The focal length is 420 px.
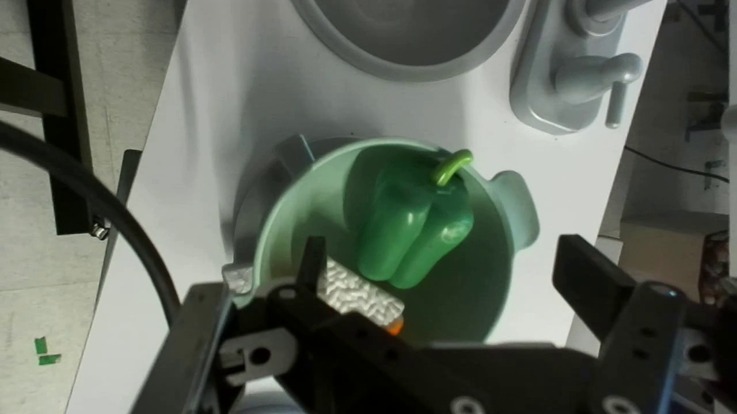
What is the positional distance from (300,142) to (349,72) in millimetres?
58

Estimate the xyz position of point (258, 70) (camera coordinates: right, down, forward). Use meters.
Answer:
(-0.062, -0.078, 0.239)

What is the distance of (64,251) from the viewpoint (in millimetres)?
1017

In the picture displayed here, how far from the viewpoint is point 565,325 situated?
0.29 meters

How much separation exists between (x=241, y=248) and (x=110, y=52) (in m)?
1.02

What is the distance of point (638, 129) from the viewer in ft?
3.94

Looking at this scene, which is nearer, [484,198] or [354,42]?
[484,198]

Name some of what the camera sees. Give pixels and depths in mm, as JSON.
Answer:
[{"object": "green pepper", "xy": [411, 227], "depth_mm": 172}, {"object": "pot", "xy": [470, 305], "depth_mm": 197}, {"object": "stem", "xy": [451, 167], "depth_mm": 172}]

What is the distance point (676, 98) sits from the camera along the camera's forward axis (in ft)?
3.99

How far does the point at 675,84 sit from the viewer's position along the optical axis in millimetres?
1212

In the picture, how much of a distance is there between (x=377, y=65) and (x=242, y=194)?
0.358 feet

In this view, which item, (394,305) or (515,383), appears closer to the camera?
(515,383)

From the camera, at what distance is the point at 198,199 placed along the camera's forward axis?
23.8cm

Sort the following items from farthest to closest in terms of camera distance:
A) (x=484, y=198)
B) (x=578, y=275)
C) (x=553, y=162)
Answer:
(x=553, y=162) → (x=484, y=198) → (x=578, y=275)

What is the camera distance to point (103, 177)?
3.354ft

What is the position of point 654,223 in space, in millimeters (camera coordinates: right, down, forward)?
(780, 45, 1151)

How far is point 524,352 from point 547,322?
21.9cm

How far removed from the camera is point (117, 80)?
3.321 ft
